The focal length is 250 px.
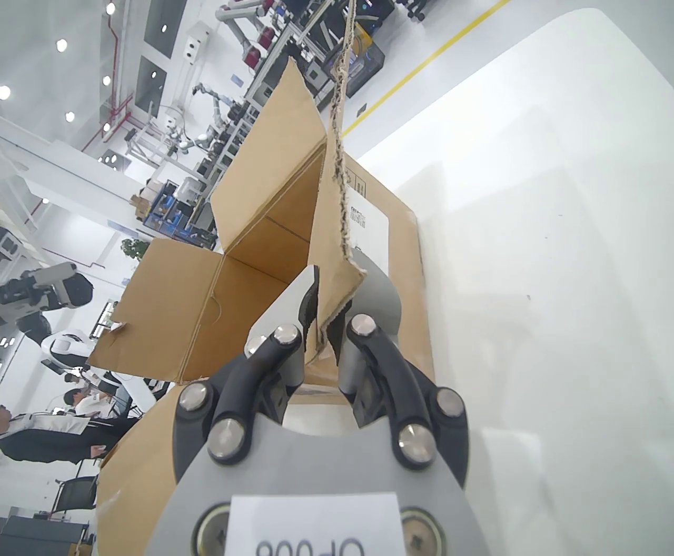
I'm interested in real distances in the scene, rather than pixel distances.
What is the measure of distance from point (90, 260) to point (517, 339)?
22.842ft

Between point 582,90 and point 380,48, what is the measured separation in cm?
305.0

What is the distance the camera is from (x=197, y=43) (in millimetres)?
4025

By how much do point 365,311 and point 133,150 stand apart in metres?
6.83

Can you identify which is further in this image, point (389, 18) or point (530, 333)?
point (389, 18)

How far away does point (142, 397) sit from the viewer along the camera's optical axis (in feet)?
5.91

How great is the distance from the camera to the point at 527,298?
0.19 metres

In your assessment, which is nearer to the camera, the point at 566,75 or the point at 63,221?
the point at 566,75

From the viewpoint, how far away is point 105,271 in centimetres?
509.3

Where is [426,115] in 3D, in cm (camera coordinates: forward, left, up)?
(40.9, -16.6, 25.6)

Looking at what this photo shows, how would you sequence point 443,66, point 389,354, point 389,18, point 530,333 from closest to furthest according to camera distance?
point 389,354
point 530,333
point 443,66
point 389,18

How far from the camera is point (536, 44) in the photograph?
284 mm

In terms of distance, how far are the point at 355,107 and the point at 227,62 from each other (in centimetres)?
359.9

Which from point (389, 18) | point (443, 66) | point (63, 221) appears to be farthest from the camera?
point (63, 221)

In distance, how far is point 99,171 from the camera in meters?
4.53

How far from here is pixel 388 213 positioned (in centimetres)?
26.8

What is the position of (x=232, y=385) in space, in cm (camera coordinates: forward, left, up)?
(6.9, 2.6, -3.3)

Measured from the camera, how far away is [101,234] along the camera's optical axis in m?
5.10

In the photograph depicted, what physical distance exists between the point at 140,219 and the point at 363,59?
5054 millimetres

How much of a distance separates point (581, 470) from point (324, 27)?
134.02 inches

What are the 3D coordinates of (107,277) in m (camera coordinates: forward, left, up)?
(5.098, 4.599, -0.217)

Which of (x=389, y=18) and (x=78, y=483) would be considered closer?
(x=78, y=483)

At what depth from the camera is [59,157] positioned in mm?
4105
